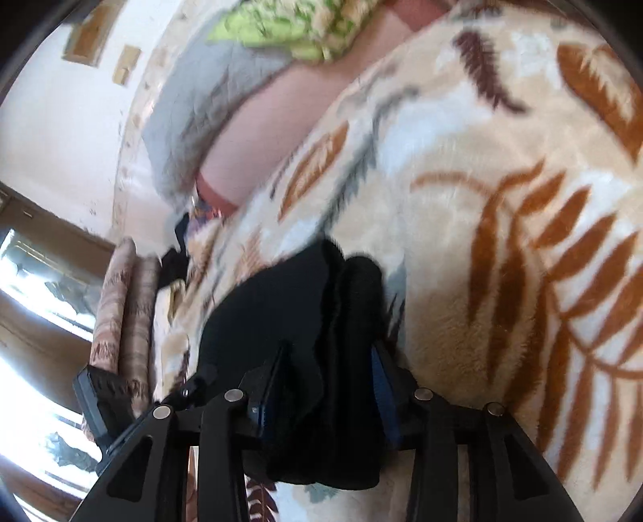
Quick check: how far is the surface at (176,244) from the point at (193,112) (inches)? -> 34.7
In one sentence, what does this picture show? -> A tilted view from a gripper-mounted camera shows black jaws at a dark piece of cloth on a leaf-patterned blanket, with pillow-like items, curtains and a bright window behind.
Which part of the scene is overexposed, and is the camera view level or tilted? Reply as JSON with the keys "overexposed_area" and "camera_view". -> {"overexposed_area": "window", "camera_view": "tilted"}
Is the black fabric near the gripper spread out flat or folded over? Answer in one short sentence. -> The black fabric is folded over.
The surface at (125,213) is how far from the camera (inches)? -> 39.8
